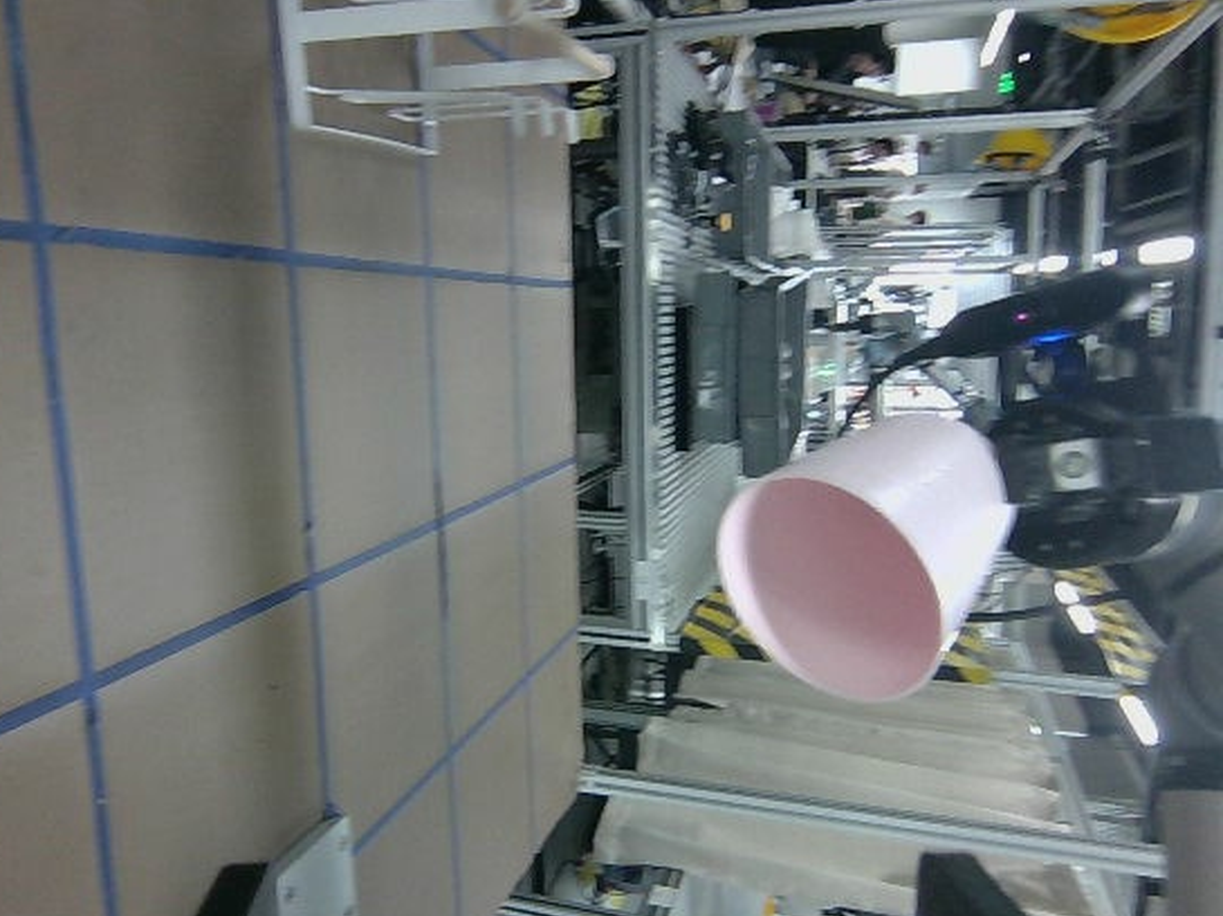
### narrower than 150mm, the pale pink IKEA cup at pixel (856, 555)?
yep

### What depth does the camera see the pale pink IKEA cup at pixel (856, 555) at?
424mm

